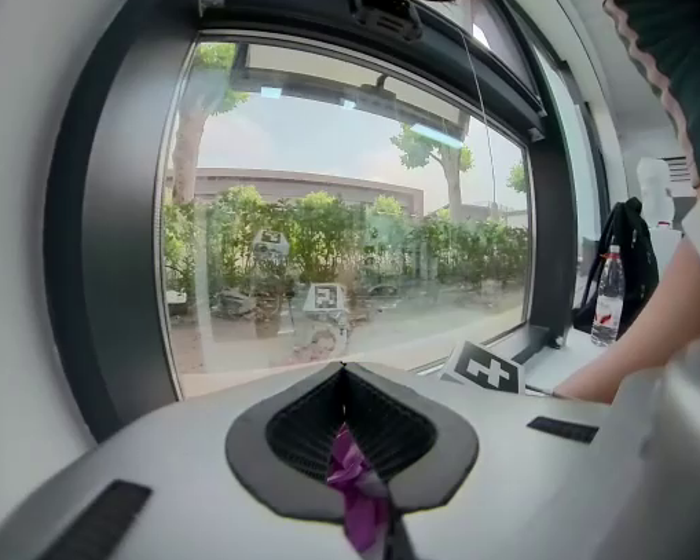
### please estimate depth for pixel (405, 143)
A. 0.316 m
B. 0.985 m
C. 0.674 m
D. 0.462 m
A.

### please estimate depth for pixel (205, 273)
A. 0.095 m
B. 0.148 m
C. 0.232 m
C.

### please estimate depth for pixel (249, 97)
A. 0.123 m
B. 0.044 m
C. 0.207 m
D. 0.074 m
C.

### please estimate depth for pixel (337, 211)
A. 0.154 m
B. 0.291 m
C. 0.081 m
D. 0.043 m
B.

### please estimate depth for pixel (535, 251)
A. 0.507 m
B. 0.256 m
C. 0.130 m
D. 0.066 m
A.

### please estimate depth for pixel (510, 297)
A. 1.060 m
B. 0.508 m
B.

